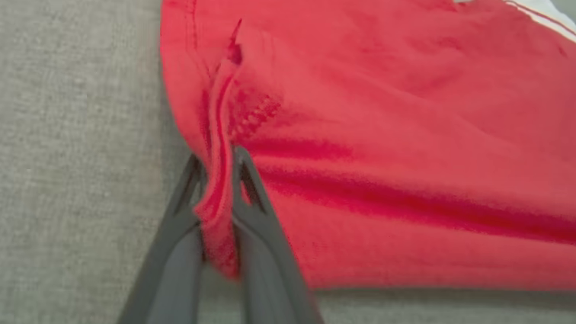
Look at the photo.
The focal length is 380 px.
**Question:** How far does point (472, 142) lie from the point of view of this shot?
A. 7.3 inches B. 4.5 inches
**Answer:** A

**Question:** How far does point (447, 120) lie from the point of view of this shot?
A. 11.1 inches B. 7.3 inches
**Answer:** B

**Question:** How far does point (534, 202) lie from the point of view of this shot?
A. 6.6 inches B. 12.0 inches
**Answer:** A

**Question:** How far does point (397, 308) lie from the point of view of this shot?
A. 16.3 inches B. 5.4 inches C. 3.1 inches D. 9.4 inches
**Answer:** B

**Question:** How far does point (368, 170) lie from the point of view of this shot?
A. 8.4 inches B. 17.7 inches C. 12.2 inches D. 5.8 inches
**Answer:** D

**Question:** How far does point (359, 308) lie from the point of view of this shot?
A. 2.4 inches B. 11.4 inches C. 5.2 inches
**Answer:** C

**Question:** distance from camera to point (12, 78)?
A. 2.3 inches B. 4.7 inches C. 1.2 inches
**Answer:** B

